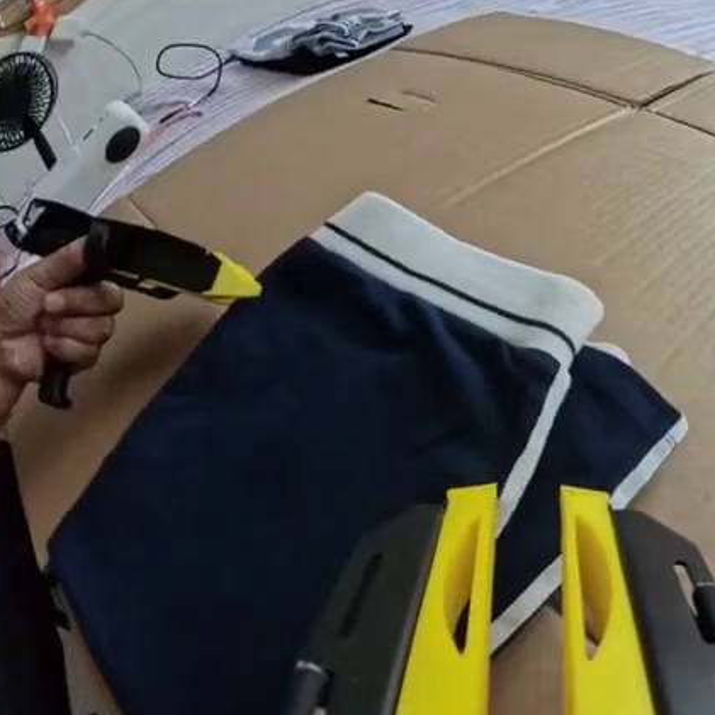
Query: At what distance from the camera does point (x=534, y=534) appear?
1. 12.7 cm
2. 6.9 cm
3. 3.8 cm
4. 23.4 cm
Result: 4. 23.4 cm
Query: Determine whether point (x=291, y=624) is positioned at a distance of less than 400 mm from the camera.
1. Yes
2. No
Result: 1. Yes
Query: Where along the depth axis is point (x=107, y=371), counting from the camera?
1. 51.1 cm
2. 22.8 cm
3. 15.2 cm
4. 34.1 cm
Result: 1. 51.1 cm
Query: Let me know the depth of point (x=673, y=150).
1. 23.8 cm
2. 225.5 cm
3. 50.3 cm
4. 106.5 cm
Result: 3. 50.3 cm
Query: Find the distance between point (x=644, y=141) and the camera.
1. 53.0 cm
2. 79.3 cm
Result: 1. 53.0 cm
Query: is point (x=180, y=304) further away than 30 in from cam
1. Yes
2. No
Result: 2. No
